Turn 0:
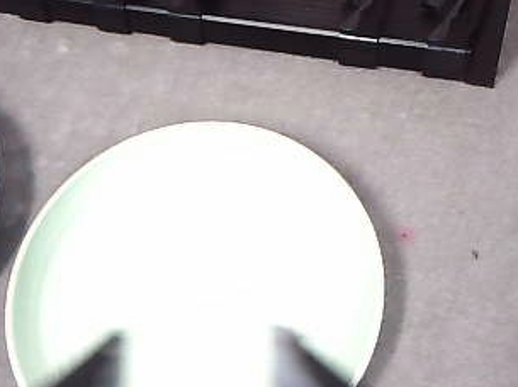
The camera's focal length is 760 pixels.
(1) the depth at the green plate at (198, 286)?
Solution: approximately 42.3cm
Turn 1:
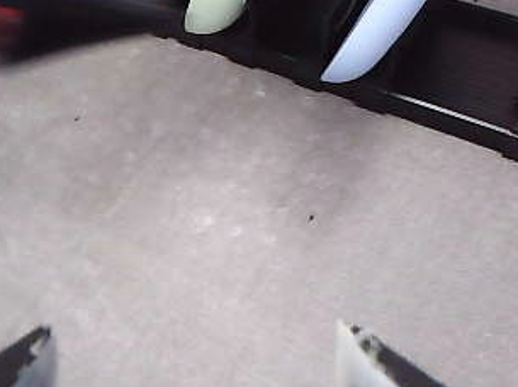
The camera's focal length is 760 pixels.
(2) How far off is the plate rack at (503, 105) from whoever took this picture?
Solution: approximately 57.6cm
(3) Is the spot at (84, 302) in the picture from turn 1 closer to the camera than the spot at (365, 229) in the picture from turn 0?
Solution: no
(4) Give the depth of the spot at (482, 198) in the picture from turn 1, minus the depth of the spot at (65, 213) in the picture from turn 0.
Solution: 9.8cm
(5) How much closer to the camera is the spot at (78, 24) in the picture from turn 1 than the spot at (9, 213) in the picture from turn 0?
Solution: 12.1cm
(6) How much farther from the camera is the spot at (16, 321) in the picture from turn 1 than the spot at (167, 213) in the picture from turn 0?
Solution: 8.8cm
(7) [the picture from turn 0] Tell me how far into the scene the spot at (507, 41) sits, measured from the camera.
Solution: approximately 47.1cm
